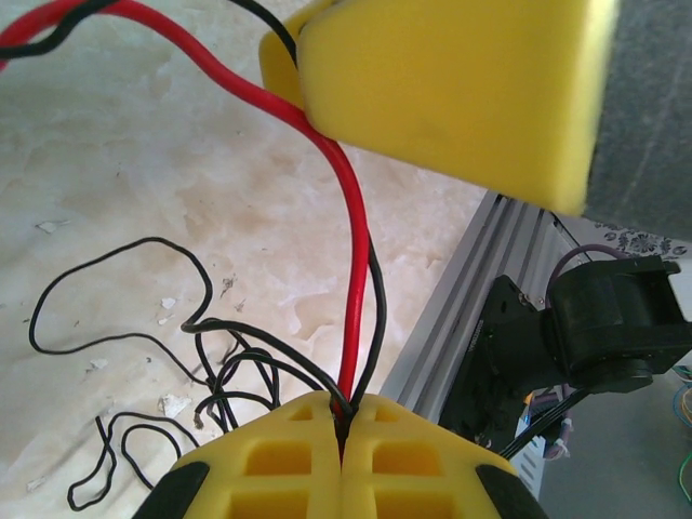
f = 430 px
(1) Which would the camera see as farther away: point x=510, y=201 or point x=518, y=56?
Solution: Point x=510, y=201
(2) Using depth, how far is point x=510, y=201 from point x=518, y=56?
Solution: 570 millimeters
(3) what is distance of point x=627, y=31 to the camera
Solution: 43 millimeters
